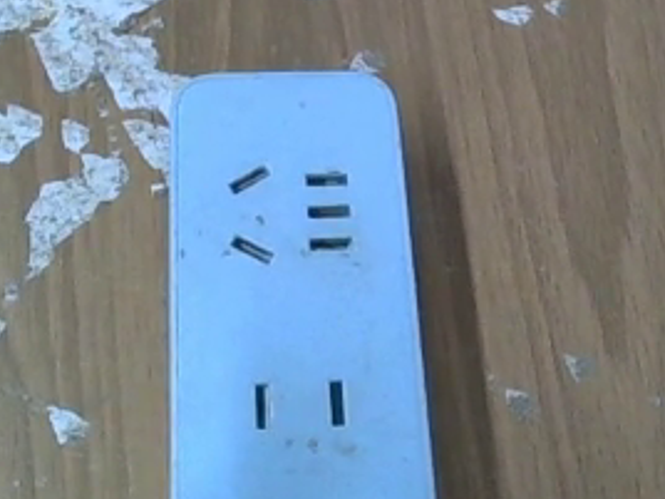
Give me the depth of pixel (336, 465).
Around 0.164m.
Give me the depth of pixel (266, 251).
Around 0.175m.
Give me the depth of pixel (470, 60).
Around 0.223m.
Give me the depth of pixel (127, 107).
Around 0.212m.
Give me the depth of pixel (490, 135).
Around 0.217m.
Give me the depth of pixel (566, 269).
Around 0.208m.
